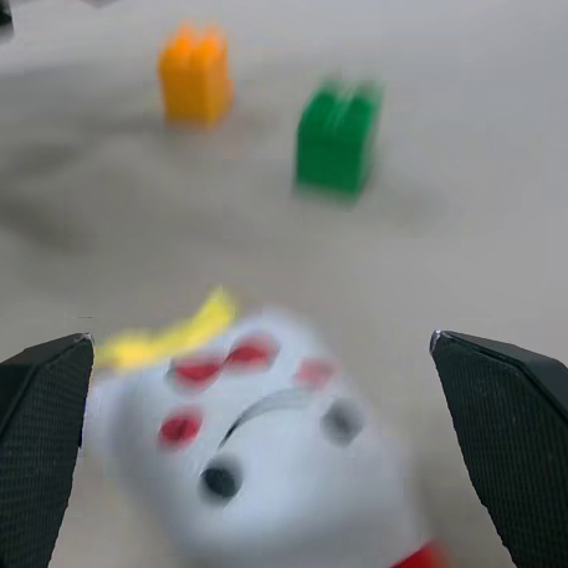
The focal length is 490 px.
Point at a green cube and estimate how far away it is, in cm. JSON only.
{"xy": [337, 129], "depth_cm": 21.1}
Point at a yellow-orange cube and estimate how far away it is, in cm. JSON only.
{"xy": [193, 62], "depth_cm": 26.0}
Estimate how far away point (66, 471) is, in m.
0.085
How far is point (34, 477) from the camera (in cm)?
7.1
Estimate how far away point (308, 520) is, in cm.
10.6
